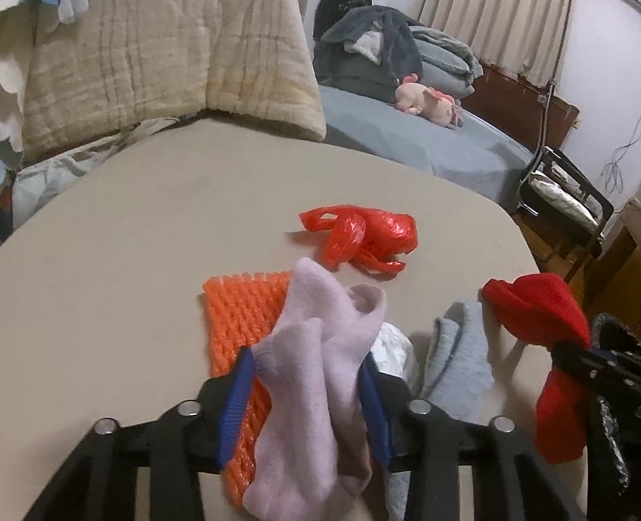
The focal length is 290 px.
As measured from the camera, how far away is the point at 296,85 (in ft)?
1.14

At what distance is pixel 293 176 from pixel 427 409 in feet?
0.91

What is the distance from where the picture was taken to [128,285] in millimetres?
162

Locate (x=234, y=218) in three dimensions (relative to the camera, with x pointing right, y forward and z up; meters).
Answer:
(-0.071, 0.234, 0.035)

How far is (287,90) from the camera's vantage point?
348mm

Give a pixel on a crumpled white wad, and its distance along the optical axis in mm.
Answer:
[392,352], 132 mm

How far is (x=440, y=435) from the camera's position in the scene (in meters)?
0.06

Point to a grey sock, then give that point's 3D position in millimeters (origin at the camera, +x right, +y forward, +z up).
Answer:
[460, 361], at (63, 114, -44)

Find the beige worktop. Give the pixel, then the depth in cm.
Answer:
(122, 248), 18.3 cm

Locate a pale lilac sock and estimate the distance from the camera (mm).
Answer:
(317, 381), 101 mm

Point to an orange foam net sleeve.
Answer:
[238, 319]

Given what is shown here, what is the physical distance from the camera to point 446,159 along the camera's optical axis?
0.69m

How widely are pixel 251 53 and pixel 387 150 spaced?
0.42 metres

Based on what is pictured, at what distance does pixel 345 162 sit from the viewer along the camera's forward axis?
36.6 centimetres

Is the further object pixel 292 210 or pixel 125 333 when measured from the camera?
pixel 292 210

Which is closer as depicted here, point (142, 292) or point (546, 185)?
point (142, 292)

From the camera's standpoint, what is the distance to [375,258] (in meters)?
0.22

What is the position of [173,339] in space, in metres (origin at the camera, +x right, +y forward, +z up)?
(-0.083, 0.146, -0.044)

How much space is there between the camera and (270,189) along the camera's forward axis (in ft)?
0.92

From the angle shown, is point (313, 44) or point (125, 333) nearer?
point (125, 333)

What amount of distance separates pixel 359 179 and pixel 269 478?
316mm

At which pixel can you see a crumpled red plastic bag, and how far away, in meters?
(361, 235), 0.208 meters

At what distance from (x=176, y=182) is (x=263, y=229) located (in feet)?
0.36
